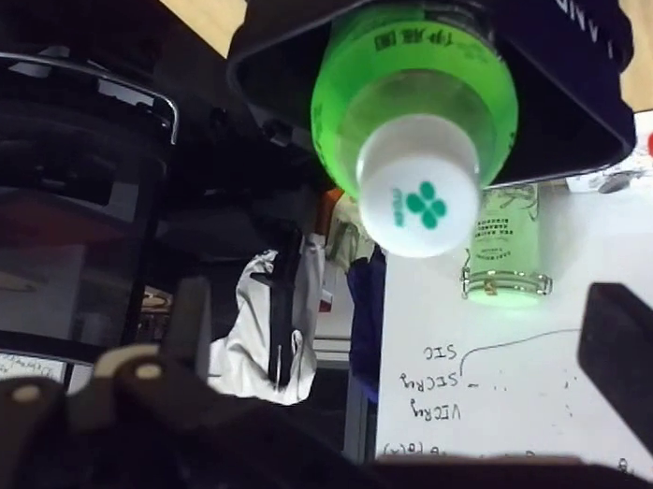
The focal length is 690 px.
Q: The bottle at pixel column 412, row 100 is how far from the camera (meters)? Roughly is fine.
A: 0.19 meters
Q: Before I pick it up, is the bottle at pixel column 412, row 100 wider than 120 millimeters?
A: no
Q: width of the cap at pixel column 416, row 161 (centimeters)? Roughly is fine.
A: 3 centimeters
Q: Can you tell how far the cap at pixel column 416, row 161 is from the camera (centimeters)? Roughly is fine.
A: 17 centimeters
